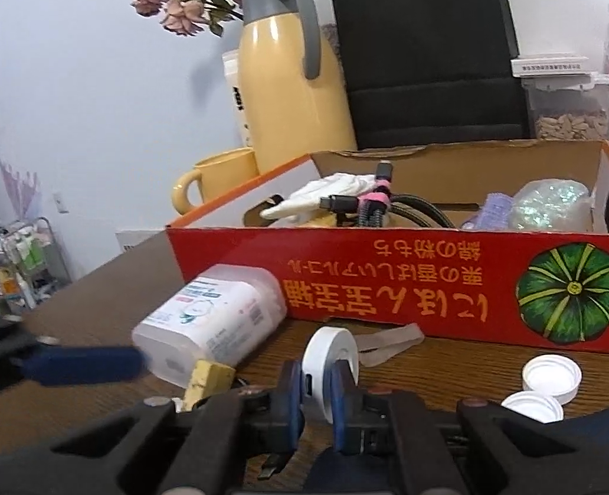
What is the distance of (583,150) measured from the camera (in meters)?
0.337

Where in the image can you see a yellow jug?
[295, 100]

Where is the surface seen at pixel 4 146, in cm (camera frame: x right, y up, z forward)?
(-143.1, 49.5, 170.0)

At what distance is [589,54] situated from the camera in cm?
49.8

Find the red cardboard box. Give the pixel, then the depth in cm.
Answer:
[402,277], 23.9 cm

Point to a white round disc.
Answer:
(327, 362)

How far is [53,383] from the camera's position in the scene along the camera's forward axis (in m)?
0.157

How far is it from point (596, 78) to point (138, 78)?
1.017 meters

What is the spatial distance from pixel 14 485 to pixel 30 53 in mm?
1735

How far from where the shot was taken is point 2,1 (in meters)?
1.278

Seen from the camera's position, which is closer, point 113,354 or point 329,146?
point 113,354

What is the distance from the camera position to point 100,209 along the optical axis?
137.8 cm

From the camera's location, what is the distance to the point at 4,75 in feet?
4.797

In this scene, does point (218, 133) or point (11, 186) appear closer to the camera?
point (218, 133)

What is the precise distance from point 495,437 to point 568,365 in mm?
148

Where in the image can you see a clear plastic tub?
(212, 319)

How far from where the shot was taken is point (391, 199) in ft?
1.031

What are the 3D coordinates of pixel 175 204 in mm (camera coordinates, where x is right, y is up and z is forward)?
(-178, 60, 586)

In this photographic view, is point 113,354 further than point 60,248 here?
No

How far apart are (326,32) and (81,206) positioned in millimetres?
1188

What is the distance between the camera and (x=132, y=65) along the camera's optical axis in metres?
1.015
